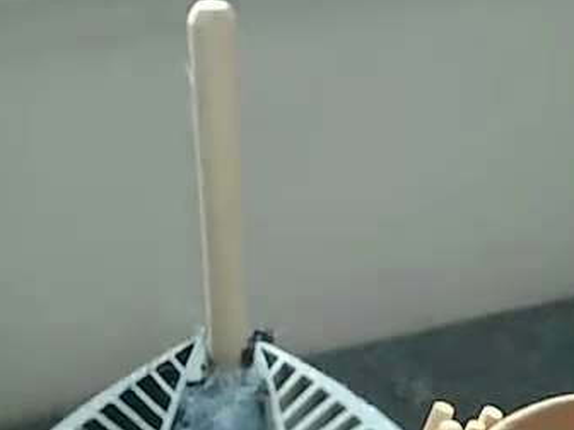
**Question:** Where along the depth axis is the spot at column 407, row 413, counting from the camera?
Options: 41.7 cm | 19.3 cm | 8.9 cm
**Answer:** 41.7 cm

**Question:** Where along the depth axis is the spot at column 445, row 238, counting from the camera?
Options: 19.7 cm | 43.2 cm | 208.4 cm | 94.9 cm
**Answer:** 43.2 cm

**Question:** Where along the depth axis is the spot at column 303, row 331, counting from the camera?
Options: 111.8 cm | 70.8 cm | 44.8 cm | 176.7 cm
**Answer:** 44.8 cm

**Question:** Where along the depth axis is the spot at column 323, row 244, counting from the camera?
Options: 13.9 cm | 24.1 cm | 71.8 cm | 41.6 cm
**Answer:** 41.6 cm

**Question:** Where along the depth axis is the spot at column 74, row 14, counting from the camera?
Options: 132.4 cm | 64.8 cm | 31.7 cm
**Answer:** 31.7 cm

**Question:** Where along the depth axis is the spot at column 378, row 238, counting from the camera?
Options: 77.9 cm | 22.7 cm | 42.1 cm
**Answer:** 42.1 cm

